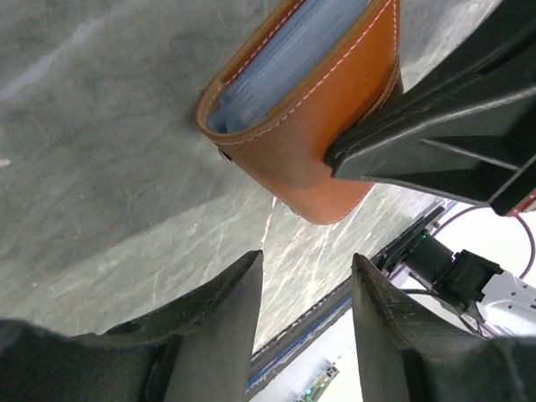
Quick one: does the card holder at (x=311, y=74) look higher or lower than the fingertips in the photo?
higher
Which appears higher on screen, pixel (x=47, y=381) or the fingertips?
the fingertips
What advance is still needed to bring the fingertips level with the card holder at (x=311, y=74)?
about 1 in
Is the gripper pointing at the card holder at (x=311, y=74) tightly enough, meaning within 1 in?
no
